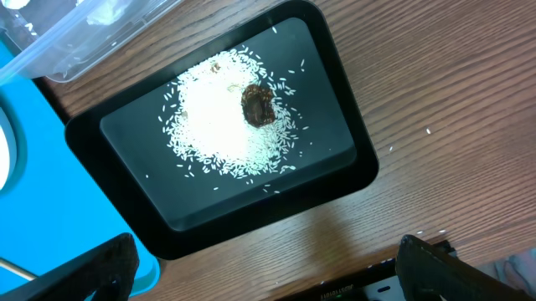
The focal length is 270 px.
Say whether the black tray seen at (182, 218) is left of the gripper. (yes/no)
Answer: Yes.
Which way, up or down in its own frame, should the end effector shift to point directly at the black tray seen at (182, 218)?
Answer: The gripper should go down.
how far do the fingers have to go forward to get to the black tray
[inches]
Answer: It's 8.0 inches.
